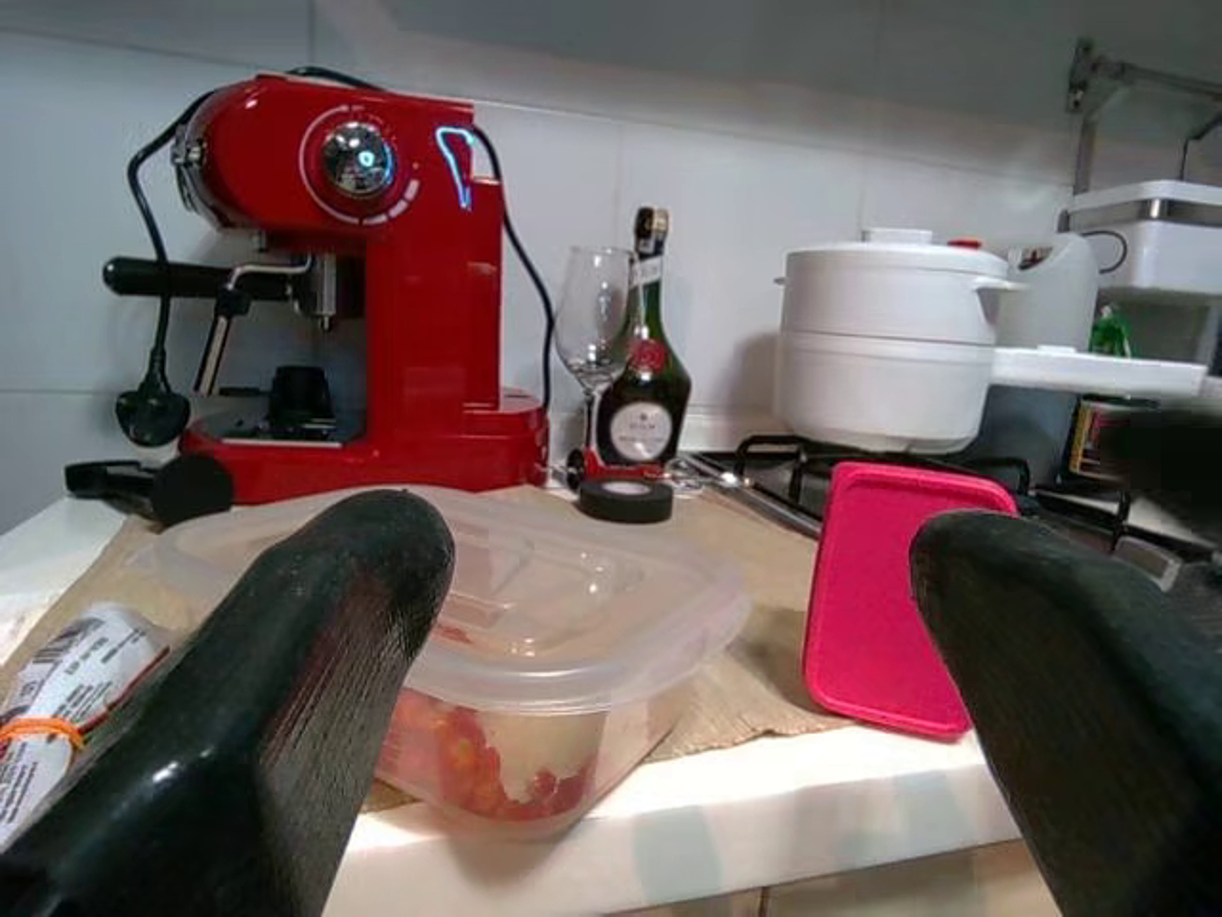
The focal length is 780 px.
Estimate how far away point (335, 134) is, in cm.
50.7
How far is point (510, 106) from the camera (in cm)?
76.6
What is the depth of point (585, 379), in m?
0.697
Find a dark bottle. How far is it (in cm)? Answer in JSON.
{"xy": [642, 409], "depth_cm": 72.5}
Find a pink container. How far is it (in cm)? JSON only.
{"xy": [871, 667], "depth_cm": 29.5}
